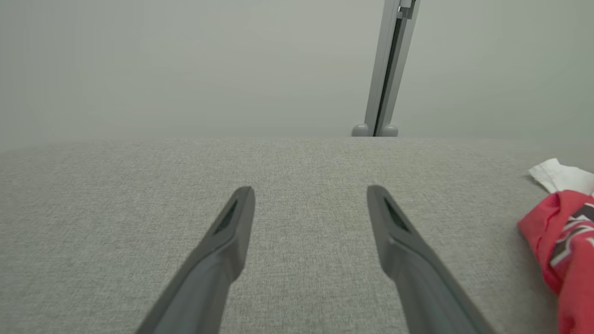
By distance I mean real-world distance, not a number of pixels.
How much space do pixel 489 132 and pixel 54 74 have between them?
0.995 metres

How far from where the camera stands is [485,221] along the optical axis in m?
0.206

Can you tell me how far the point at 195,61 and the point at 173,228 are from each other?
0.476 meters

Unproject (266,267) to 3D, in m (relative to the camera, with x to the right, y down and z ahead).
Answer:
(-0.018, 0.062, 0.173)

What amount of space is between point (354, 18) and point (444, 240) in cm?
50.0

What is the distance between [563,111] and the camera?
0.658 metres

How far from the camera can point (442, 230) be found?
0.650ft

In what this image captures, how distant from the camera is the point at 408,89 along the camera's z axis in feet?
2.056

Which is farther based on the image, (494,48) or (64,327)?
(494,48)

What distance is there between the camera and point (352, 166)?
27.8 cm

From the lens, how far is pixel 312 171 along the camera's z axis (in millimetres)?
269

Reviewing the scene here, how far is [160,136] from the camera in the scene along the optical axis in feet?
2.202

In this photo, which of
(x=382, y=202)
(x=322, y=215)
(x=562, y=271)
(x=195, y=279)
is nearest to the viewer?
(x=195, y=279)

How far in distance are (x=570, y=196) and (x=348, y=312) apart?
16.5 centimetres

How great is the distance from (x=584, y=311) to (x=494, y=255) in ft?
0.250

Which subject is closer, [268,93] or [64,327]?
[64,327]

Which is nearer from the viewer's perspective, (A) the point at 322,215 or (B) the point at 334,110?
(A) the point at 322,215

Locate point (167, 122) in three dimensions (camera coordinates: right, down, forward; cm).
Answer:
(-28.8, -9.9, 65.5)

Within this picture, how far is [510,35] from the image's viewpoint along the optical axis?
562 mm

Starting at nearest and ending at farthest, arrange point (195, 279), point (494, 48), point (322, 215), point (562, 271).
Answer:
point (195, 279) → point (562, 271) → point (322, 215) → point (494, 48)

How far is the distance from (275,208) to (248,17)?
461mm

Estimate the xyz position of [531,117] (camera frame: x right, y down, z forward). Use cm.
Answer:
(59.9, -12.8, 66.7)

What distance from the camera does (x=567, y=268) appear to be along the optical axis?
124mm
